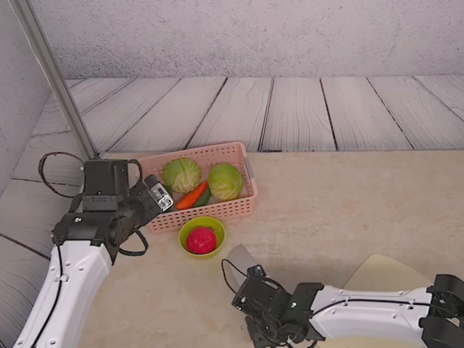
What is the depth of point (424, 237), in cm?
104.8
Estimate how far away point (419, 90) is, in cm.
111.3
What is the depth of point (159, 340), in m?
0.88
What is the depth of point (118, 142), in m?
1.25
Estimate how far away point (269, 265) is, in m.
0.99
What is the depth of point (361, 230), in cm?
106.1
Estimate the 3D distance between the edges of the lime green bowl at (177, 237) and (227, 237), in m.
0.12
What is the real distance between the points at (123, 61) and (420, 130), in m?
0.84
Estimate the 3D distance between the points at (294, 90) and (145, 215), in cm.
56.4
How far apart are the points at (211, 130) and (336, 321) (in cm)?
76.9
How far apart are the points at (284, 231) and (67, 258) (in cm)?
62.1
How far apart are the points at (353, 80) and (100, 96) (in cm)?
67.7
